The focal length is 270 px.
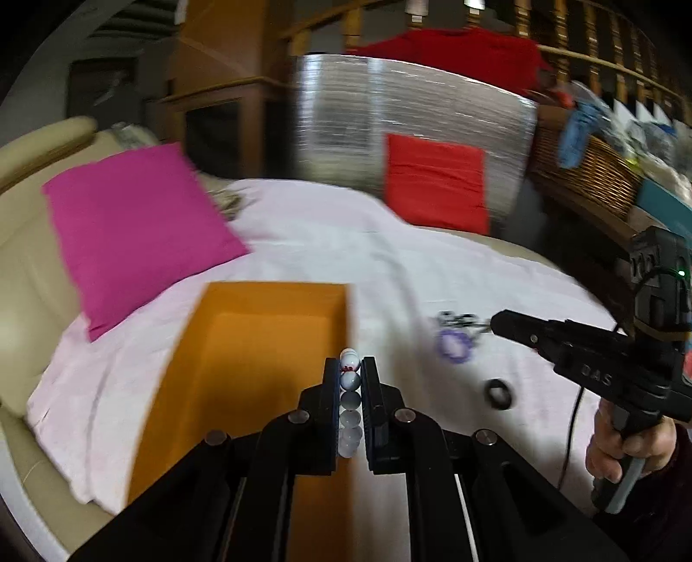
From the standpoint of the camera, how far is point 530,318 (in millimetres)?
160

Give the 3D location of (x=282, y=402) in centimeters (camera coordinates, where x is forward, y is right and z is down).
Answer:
(27.1, -6.9, 11.6)

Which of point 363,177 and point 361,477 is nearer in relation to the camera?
point 361,477

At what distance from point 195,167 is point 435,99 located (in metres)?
0.981

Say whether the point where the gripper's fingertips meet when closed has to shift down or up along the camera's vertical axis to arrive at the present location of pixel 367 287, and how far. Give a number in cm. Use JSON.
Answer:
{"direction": "up", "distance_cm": 5.2}

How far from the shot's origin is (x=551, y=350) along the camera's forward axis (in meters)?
0.134

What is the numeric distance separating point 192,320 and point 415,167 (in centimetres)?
88.4

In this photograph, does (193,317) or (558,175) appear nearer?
(193,317)

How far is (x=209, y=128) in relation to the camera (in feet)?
2.472

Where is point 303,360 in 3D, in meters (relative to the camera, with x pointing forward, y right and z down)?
(0.320, -0.052, 0.079)

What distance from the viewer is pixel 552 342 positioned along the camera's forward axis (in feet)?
0.439

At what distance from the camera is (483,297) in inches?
18.12

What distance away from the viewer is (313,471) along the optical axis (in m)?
0.066

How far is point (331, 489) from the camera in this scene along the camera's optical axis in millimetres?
203

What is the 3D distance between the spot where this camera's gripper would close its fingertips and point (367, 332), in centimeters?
24.6

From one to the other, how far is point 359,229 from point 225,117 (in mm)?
678

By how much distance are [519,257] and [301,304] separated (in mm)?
707

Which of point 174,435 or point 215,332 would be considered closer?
point 174,435

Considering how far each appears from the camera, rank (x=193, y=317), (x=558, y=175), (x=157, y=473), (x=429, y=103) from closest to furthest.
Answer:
(x=157, y=473) → (x=193, y=317) → (x=558, y=175) → (x=429, y=103)

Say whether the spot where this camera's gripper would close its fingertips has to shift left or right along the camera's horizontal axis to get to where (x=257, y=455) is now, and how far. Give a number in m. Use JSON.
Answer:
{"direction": "left", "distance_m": 0.024}

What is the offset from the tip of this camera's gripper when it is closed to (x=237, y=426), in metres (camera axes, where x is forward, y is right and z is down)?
(0.111, -0.115, 0.103)

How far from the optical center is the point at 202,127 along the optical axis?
0.748 m

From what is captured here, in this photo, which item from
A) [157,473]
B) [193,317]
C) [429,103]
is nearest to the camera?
[157,473]

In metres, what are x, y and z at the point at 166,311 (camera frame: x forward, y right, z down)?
(0.377, -0.304, 0.024)

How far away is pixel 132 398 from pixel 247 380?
17.0cm

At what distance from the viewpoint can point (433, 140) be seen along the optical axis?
2.913 feet

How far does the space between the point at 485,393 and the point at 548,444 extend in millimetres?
118
